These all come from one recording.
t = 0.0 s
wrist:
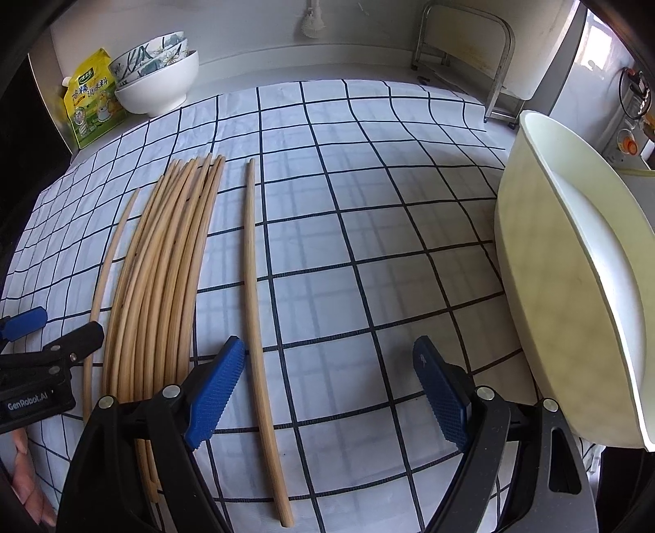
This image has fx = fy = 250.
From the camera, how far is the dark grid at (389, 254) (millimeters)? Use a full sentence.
The dark grid at (389, 254) is at a depth of 145 millimetres.
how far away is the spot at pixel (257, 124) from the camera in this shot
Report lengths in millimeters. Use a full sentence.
The spot at pixel (257, 124) appears at a camera distance of 206 millimetres.
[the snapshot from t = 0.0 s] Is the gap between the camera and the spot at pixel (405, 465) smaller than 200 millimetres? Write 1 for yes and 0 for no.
1
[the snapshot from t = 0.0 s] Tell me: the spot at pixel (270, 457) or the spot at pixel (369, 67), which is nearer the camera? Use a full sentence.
Of the spot at pixel (270, 457) and the spot at pixel (369, 67), the camera is closer to the spot at pixel (270, 457).
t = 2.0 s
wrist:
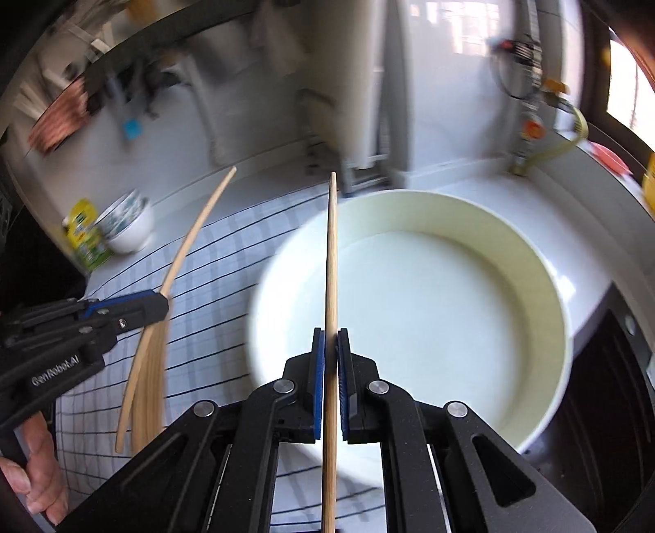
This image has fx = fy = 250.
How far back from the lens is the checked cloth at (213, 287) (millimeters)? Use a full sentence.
The distance from the camera to the checked cloth at (213, 287) is 336 millimetres.
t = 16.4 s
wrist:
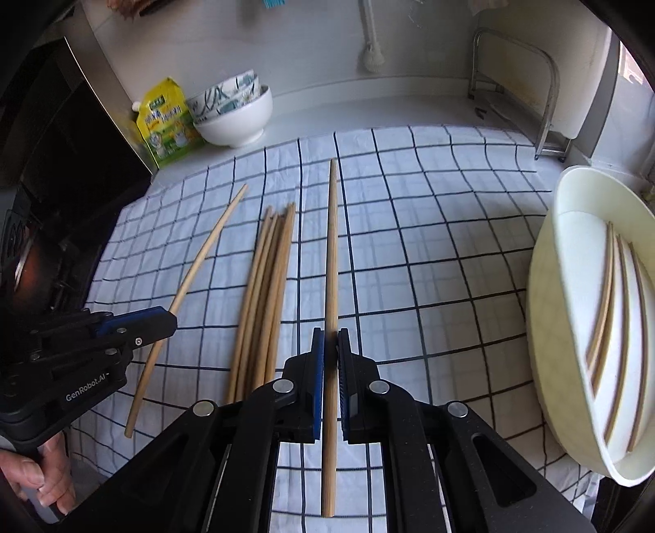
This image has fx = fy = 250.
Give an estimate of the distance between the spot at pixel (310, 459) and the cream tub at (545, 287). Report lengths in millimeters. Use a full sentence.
From the spot at pixel (310, 459) to the cream tub at (545, 287) it is 198 millimetres.
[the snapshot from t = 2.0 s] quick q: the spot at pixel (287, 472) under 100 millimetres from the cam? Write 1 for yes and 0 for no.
0
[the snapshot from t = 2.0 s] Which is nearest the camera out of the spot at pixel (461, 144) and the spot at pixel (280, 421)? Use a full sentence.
Of the spot at pixel (280, 421) and the spot at pixel (461, 144), the one nearer the lens is the spot at pixel (280, 421).
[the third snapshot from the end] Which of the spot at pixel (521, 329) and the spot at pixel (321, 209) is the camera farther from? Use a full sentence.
Between the spot at pixel (521, 329) and the spot at pixel (321, 209), the more distant from the lens is the spot at pixel (321, 209).
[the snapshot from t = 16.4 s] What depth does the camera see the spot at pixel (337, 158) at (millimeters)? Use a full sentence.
Seen from the camera, the spot at pixel (337, 158) lies at a depth of 279 millimetres.
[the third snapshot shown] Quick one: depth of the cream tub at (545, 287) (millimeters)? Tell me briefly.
The depth of the cream tub at (545, 287) is 119 millimetres.
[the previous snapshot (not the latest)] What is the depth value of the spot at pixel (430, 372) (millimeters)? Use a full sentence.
The camera depth at the spot at pixel (430, 372) is 202 millimetres.
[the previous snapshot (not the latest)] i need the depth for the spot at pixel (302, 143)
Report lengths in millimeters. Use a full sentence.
The distance between the lens and the spot at pixel (302, 143) is 510 millimetres.
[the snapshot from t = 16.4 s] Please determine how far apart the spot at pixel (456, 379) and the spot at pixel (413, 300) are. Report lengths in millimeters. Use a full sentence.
The distance separating the spot at pixel (456, 379) and the spot at pixel (413, 300) is roughly 70 millimetres.
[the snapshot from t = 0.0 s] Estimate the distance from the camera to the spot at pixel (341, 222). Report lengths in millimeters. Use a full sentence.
The camera sees the spot at pixel (341, 222) at a depth of 154 millimetres.
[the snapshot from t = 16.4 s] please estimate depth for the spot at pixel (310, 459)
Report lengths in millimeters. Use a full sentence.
Relative to the camera, the spot at pixel (310, 459) sits at a depth of 146 millimetres.
